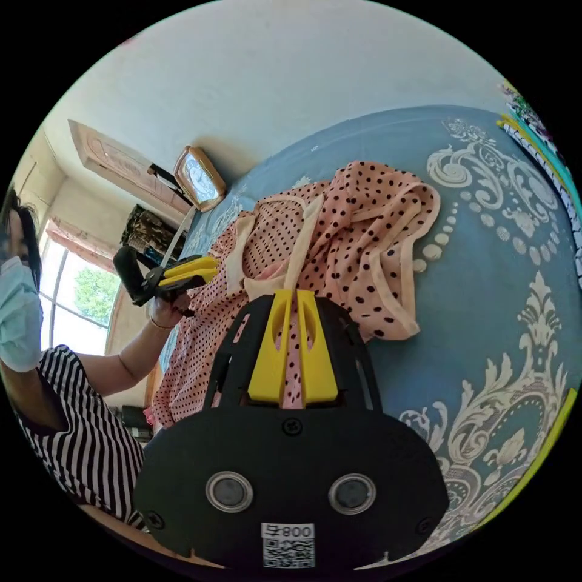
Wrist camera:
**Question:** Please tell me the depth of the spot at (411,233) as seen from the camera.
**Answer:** 15.0 cm

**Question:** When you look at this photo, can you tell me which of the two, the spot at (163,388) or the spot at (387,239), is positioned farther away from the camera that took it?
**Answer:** the spot at (163,388)

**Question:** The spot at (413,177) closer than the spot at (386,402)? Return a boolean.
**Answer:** false

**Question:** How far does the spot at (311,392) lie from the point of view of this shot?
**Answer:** 6.0 cm

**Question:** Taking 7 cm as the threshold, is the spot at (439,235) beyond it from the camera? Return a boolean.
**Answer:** true

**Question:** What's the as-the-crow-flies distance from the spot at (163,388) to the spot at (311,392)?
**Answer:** 55.4 cm

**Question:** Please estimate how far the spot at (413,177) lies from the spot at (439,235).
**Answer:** 8.2 cm

